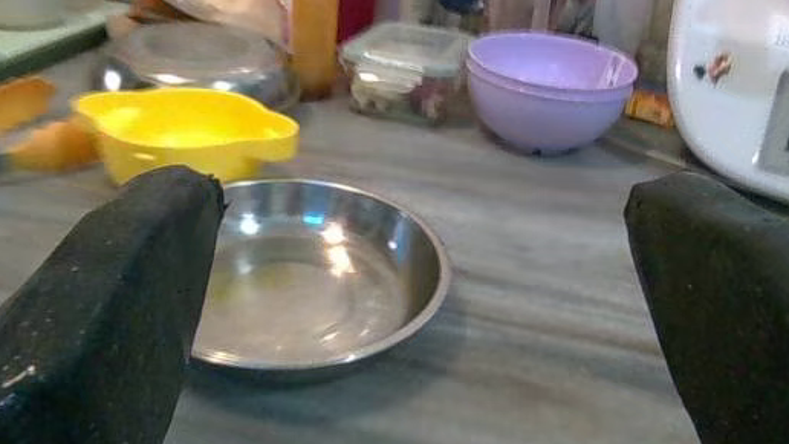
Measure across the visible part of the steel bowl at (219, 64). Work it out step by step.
Real span: about 15.2 cm
Endpoints: (101, 50), (292, 73)
Span in the image = sqrt((292 - 101)^2 + (73 - 50)^2) = 192 px
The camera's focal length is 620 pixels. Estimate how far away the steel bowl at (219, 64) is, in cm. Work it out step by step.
Distance = focal length * real span / span in the image = 620 * 15.2 / 192 = 49.1 cm
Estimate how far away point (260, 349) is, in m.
0.27
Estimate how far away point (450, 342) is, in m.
0.29
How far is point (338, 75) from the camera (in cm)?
63.2
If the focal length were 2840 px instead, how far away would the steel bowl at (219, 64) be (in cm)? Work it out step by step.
Distance = focal length * real span / span in the image = 2840 * 15.2 / 192 = 224.8 cm
